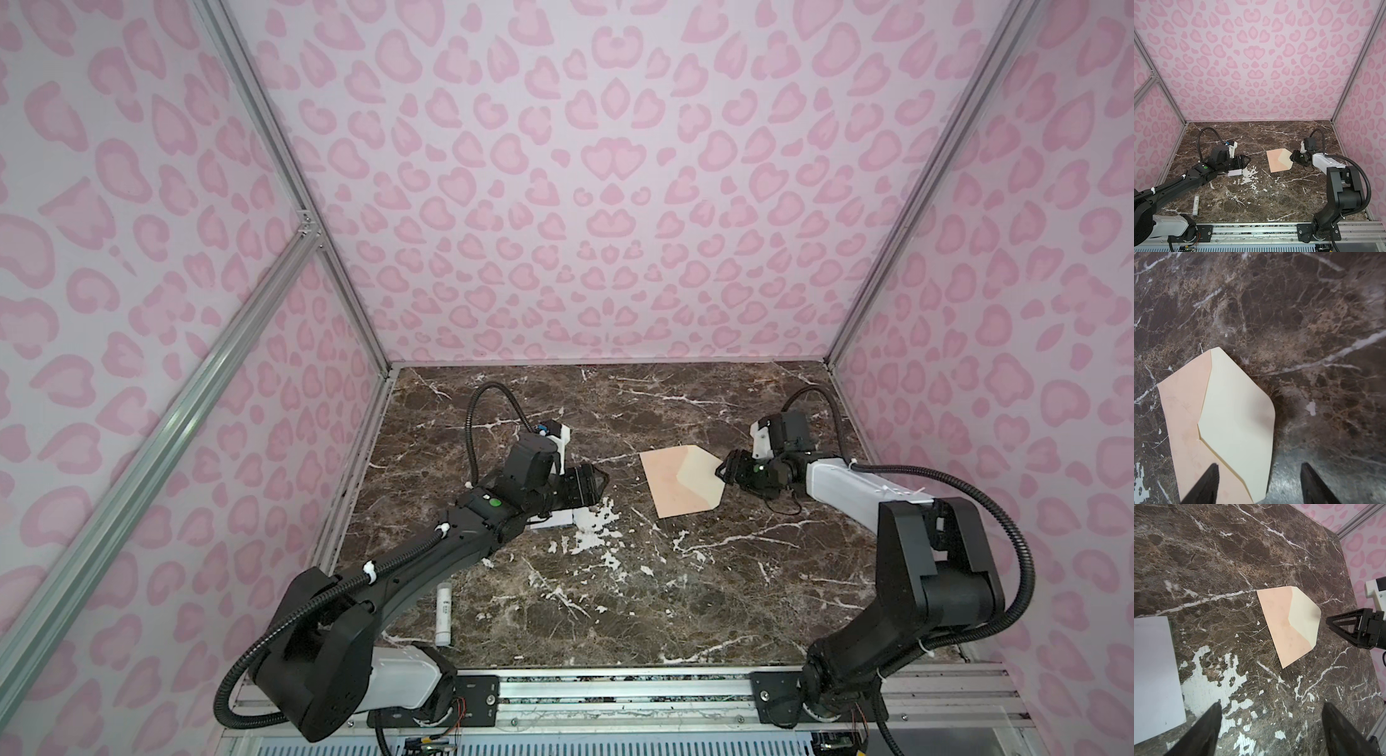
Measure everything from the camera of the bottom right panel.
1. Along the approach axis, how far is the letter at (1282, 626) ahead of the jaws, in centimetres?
About 22.2 cm.
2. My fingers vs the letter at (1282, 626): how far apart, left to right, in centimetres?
Approximately 2.7 cm to the right.
